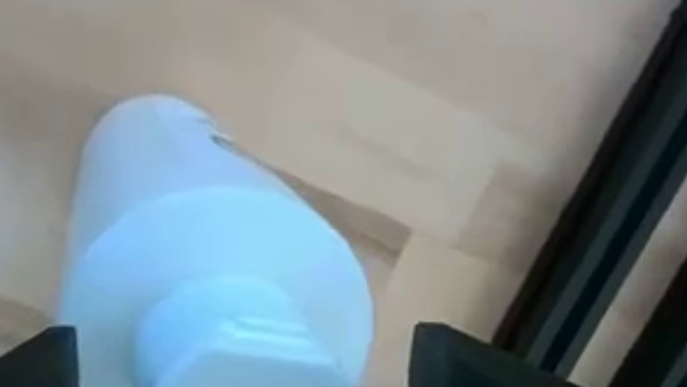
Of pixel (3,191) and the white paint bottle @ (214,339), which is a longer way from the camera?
pixel (3,191)
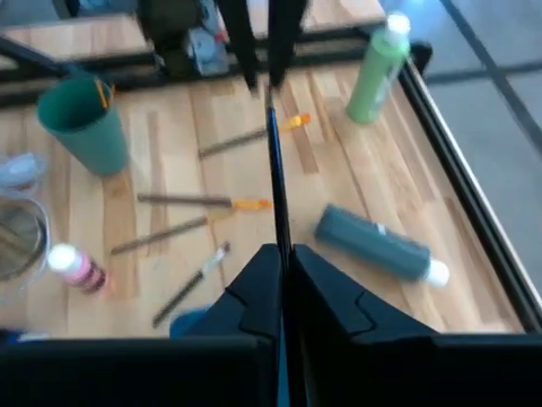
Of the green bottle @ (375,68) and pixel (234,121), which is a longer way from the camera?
pixel (234,121)
